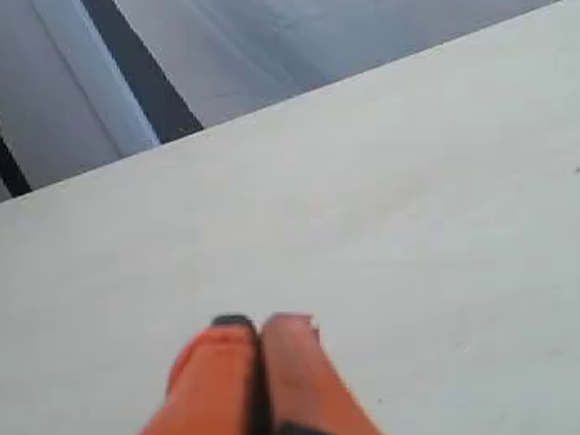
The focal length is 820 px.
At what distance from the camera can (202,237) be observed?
58.7 centimetres

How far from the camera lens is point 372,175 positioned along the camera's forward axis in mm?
565

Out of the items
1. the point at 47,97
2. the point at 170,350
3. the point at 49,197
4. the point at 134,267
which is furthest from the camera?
the point at 47,97

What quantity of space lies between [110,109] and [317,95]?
493 millimetres

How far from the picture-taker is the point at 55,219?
28.04 inches

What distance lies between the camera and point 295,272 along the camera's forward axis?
50.6 cm

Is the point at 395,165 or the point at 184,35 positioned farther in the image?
the point at 184,35

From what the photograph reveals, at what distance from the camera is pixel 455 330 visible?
1.357 feet

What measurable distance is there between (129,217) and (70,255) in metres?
0.054

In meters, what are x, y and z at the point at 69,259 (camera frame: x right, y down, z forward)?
(-0.173, 0.033, 0.640)

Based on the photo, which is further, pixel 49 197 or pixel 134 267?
pixel 49 197

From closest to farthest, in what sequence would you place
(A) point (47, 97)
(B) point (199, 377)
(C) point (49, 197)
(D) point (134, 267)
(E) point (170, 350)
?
(B) point (199, 377), (E) point (170, 350), (D) point (134, 267), (C) point (49, 197), (A) point (47, 97)

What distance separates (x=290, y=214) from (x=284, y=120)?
154mm

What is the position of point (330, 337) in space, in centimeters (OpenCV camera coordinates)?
(2.2, 6.4, 44.5)

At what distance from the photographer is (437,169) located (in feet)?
1.772

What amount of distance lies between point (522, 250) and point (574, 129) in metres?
0.117

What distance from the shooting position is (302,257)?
517 millimetres

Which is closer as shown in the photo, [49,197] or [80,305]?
[80,305]

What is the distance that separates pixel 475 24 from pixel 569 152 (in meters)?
0.367

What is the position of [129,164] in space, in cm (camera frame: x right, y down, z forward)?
(-14.8, -4.9, 74.9)

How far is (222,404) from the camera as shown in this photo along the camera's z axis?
91mm

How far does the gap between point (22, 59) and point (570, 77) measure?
76.1cm

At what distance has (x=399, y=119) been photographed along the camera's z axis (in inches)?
24.30
